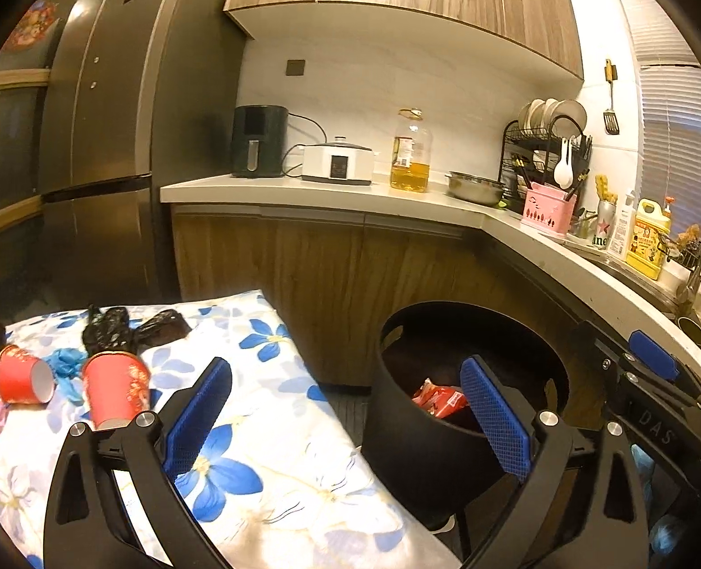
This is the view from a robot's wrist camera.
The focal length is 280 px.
Length of the straight line joining the floral cloth at 276,463 and the red wrapper at 440,402? [millimeters] Answer in a sentence.
The 3D distance between the floral cloth at 276,463 and the red wrapper at 440,402 comes to 229 millimetres.
Length of the straight line joining the black bin at 420,445 and the point at 196,214? [millimeters] Answer in a sentence.
The 3D distance between the black bin at 420,445 and the point at 196,214 comes to 835 millimetres.
Length of the straight line joining the point at 194,401 and the point at 164,232? [millimeters] Answer in a sentence.
The 3D distance between the point at 194,401 and the point at 164,232 comes to 904 millimetres.
